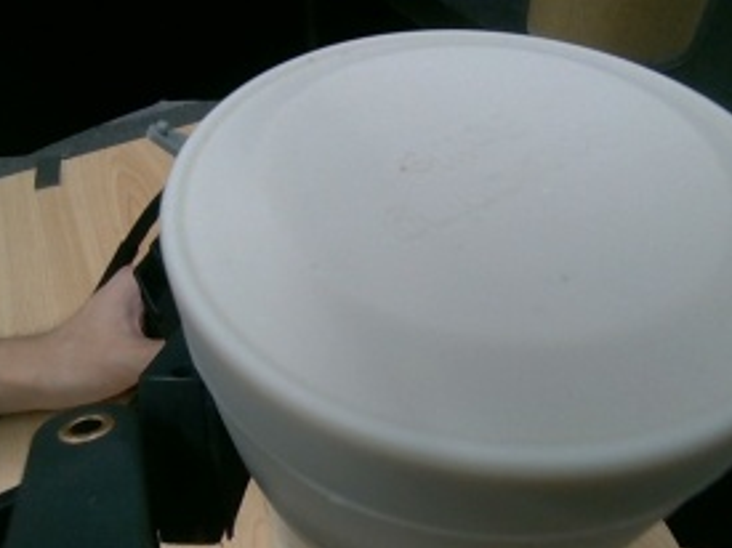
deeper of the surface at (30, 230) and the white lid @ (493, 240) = the surface at (30, 230)
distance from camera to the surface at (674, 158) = 7.1 cm
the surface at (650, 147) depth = 7.2 cm
